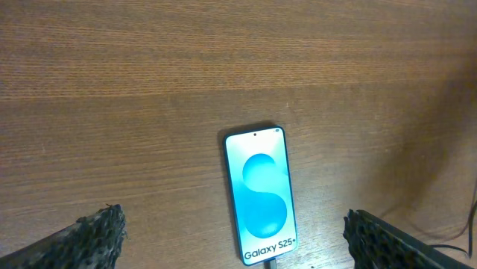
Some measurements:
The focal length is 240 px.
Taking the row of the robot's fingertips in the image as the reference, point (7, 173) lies above it.
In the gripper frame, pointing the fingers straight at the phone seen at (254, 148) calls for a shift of 2 cm to the right and 7 cm down.
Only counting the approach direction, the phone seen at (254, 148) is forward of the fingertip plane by 18 cm.
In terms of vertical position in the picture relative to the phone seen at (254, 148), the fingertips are further down.
